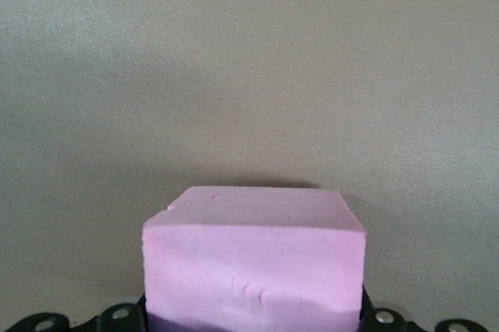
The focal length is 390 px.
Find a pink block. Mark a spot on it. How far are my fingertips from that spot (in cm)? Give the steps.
Where the fingertips would meet: at (261, 288), depth ≈ 16.4 cm
Pink block: at (255, 268), depth ≈ 10.7 cm
Ahead = object depth − fingertip depth = 10.7 − 16.4 = -5.7 cm
Right of the fingertips ≈ 0.2 cm
Down from the fingertips ≈ -2.7 cm
Total distance = √(ahead² + right² + down²) = √((-5.7)² + 0.2² + (-2.7)²) = 6.3 cm
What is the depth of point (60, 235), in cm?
17.3
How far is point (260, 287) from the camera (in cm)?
10.8
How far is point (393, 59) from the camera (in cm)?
17.7
